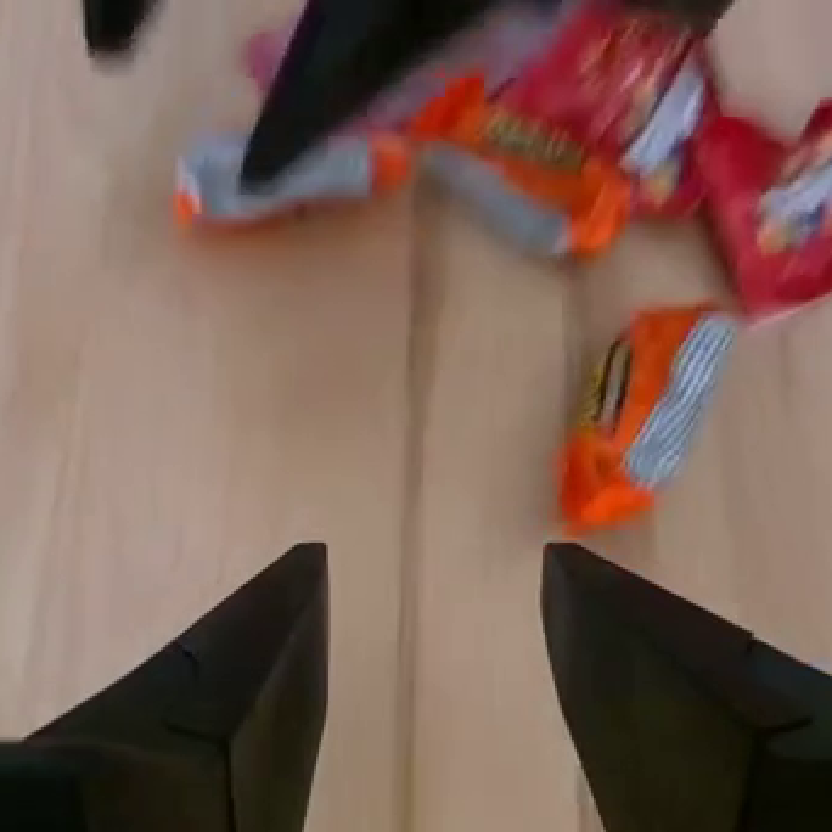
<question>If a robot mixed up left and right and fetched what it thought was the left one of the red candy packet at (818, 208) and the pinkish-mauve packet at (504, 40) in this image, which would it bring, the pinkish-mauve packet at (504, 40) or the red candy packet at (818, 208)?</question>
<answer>the red candy packet</answer>
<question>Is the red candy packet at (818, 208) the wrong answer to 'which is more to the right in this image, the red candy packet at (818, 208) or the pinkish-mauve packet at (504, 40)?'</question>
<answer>no</answer>
